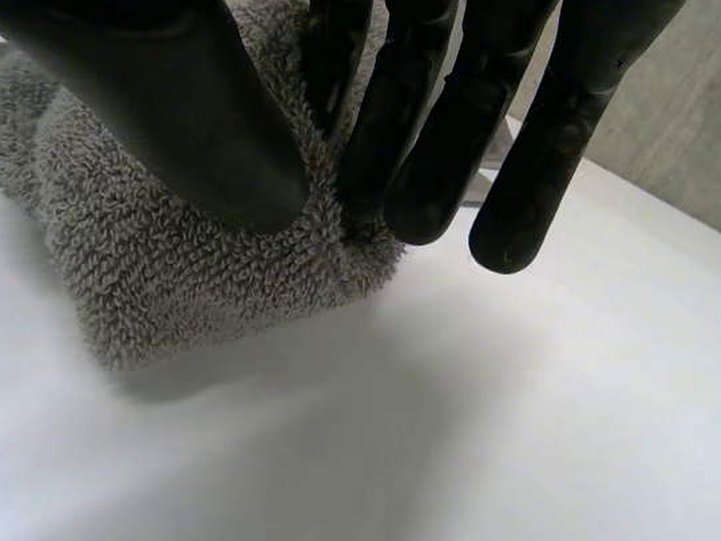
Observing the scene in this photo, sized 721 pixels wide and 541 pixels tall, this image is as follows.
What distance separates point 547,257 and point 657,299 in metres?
0.090

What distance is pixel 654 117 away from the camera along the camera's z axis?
0.562 meters

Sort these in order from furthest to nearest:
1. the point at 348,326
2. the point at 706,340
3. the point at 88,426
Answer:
the point at 706,340
the point at 348,326
the point at 88,426

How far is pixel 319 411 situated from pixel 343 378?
0.081 feet

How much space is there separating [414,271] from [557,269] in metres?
0.129

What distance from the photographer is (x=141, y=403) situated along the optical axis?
0.218 m

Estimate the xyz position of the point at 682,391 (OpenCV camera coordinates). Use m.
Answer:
(0.204, 0.077, 0.337)

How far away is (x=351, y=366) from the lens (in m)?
0.272

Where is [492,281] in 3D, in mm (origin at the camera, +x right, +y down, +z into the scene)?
(90, 8, 362)

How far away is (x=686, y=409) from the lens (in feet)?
1.071

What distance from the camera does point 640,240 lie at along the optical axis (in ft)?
1.557

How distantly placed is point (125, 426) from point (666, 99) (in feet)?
1.937

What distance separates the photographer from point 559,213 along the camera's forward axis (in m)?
0.475

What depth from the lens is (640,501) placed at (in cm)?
26.5

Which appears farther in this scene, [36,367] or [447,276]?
[447,276]

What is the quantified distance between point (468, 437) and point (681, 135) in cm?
46.0

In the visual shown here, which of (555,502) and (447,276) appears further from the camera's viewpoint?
(447,276)

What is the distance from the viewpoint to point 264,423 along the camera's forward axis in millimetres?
230

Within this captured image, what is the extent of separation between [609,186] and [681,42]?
162 mm

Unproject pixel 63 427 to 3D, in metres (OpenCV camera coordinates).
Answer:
(-0.115, 0.061, 0.201)

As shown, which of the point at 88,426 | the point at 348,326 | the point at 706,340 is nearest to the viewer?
the point at 88,426

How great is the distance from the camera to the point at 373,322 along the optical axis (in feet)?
0.983

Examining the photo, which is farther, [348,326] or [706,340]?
[706,340]
